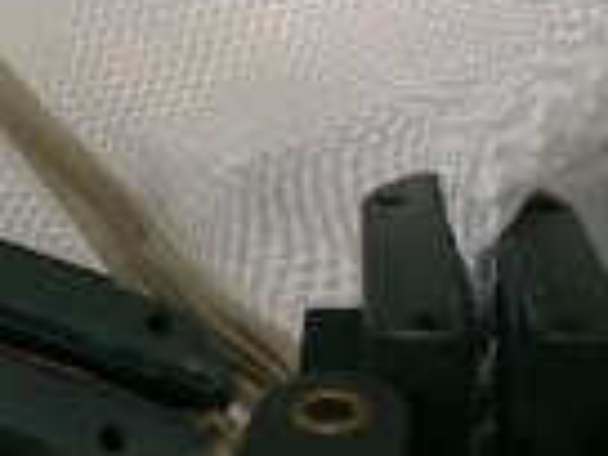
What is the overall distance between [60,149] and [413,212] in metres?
0.143

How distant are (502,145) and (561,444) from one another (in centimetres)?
4.7

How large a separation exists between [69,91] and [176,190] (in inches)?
1.87

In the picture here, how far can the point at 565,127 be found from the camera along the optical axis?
0.116 m

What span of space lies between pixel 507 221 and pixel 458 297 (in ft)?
0.070

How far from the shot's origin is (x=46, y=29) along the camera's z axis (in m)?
0.249

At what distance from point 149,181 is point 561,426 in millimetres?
150

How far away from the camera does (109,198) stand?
214 mm

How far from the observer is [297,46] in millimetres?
218

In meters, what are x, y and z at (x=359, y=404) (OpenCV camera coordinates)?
(0.004, 0.013, 0.072)

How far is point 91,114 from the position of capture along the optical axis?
23.1cm

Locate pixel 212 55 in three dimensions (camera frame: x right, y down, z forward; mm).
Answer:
(-21, -39, 225)

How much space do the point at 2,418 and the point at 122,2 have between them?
0.541ft

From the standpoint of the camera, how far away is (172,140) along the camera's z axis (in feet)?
0.715

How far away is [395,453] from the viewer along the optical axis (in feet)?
0.218

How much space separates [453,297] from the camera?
0.279 ft

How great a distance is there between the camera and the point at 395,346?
80mm

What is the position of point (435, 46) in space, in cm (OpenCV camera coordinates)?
(2.8, -3.8, 20.5)
